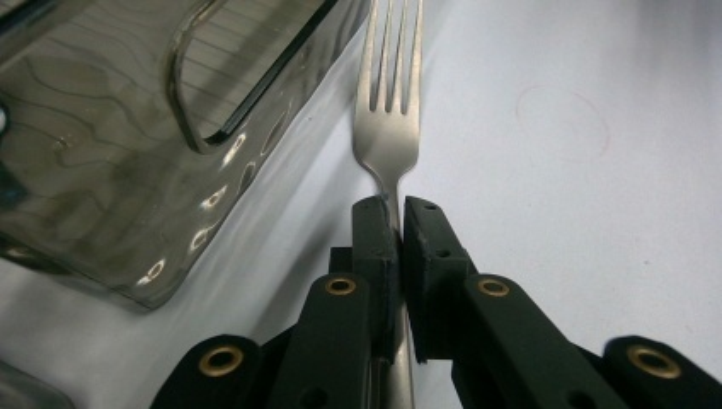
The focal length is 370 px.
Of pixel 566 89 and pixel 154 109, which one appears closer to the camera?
pixel 154 109

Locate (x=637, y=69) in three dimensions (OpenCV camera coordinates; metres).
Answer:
(0.128, -0.063, 0.170)

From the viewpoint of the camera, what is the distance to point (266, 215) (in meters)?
0.12

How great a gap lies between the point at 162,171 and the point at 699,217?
0.18 m

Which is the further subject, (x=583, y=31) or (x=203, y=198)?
(x=583, y=31)

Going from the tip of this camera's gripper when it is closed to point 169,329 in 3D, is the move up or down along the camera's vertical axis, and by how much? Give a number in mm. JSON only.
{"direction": "down", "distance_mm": 25}

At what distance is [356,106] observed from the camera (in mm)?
129

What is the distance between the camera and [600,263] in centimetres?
12.2

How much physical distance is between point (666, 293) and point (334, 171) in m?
0.12

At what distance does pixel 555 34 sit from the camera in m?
0.17

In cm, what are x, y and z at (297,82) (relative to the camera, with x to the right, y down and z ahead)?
(-2.0, -3.9, 11.7)

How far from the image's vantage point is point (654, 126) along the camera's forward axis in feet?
0.51

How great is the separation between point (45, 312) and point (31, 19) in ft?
0.28

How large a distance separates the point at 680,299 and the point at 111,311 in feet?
0.56

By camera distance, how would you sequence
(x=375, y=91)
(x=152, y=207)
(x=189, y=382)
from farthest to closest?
(x=375, y=91) > (x=152, y=207) > (x=189, y=382)

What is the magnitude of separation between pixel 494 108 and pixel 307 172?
8.0 cm

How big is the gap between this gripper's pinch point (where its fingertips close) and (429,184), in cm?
2.3

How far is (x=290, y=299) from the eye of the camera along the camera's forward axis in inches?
4.08

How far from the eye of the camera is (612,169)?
14.1 centimetres

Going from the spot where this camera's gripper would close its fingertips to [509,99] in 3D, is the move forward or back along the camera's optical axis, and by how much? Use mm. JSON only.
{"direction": "forward", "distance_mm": 37}

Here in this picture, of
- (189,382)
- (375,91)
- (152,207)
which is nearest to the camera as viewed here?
(189,382)

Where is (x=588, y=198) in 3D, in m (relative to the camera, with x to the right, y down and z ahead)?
(0.082, -0.002, 0.133)

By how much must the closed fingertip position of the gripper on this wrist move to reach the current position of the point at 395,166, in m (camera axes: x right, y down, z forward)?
(0.001, -0.020, 0.004)

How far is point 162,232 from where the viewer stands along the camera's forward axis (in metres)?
0.08

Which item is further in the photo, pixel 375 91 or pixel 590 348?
pixel 375 91

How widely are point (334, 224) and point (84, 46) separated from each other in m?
0.08

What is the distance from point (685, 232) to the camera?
0.13 m
